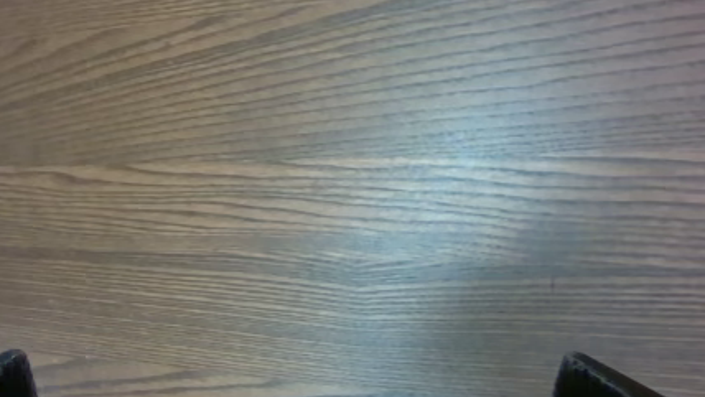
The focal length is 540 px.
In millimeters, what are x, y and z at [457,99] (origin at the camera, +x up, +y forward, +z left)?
(70, 384, -72)

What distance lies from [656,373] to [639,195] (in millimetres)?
110

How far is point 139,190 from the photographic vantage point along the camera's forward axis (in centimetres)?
42.8

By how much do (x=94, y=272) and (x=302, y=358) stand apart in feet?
0.632

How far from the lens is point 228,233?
0.412 metres

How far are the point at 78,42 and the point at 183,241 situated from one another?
0.208 metres

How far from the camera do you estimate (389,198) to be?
1.277ft

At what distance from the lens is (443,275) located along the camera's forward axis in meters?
0.380

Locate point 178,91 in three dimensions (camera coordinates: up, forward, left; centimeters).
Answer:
(8.9, 42.7, 14.4)

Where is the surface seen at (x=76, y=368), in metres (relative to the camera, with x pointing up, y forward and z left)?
(-0.144, 0.431, 0.234)

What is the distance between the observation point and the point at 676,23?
1.184 ft

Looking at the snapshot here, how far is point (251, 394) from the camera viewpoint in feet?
1.315

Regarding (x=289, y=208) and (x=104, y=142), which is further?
(x=104, y=142)

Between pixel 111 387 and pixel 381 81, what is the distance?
328 mm

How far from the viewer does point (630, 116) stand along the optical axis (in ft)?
1.191

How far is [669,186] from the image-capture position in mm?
357

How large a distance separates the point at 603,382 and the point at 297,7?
0.379m

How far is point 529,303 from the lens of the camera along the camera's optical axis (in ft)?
1.209

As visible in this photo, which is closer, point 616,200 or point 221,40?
point 616,200

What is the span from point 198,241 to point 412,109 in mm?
194

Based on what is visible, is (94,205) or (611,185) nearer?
(611,185)
